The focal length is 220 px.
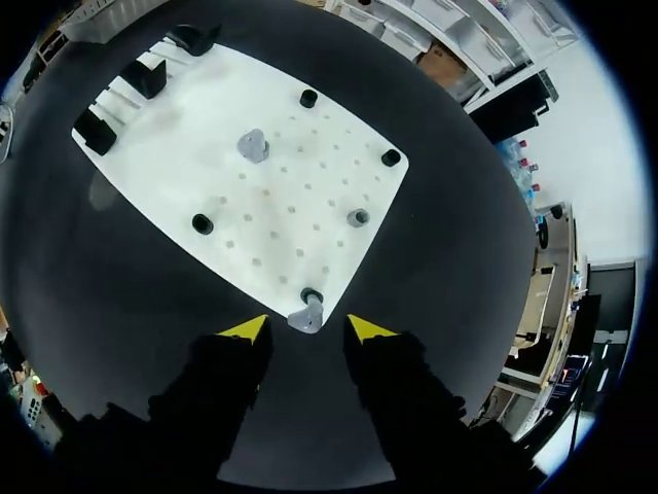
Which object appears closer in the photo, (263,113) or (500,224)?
(263,113)

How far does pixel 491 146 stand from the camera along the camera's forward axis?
24.0 centimetres

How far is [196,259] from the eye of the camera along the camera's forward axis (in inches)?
4.90

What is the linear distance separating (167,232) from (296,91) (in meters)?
0.144

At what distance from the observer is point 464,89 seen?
1.152 m

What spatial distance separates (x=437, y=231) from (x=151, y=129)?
0.258 meters

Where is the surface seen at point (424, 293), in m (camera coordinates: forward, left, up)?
(0.171, -0.095, -0.047)

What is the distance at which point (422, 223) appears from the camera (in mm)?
175

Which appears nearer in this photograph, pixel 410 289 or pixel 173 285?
pixel 173 285

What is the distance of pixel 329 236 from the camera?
0.475 ft

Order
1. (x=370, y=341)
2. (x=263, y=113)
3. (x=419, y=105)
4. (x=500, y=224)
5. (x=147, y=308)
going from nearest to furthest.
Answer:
(x=370, y=341), (x=147, y=308), (x=263, y=113), (x=419, y=105), (x=500, y=224)

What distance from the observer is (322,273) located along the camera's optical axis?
0.464 ft

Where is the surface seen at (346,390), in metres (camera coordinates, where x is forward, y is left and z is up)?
(0.146, -0.025, -0.123)

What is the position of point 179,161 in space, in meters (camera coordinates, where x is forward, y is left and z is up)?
(0.120, 0.093, 0.054)

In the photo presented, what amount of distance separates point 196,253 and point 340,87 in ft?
0.602

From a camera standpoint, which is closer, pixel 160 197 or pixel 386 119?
pixel 160 197

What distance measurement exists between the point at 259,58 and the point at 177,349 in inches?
9.96

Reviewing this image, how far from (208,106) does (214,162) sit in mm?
51

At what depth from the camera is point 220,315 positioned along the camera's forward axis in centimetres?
12.6

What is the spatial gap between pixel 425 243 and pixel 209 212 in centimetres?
17.2

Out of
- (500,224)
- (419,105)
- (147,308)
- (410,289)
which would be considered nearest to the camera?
(147,308)

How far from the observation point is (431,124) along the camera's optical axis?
19.4 centimetres

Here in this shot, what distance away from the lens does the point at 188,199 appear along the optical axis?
0.121 meters
